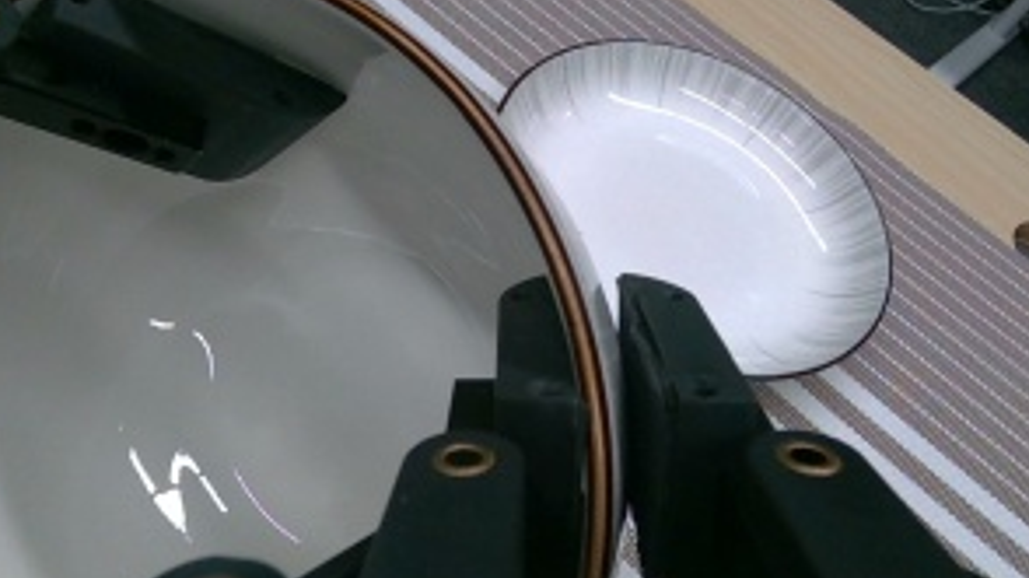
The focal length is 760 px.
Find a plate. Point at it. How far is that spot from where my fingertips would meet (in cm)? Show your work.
Where the fingertips would meet: pixel (583, 331), depth ~ 11.2 cm
Plate: pixel (708, 183), depth ~ 36.3 cm
Ahead = object depth - fingertip depth = 36.3 - 11.2 = 25.1 cm
Right of the fingertips ~ 7.9 cm
Down from the fingertips ~ -5.5 cm
Distance = sqrt(ahead**2 + right**2 + down**2) = sqrt(25.1**2 + 7.9**2 + (-5.5)**2) = 26.9 cm
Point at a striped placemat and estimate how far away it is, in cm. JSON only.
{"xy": [1002, 401], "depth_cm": 34.4}
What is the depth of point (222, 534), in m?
0.126
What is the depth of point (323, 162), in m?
0.115
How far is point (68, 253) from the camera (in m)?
0.134
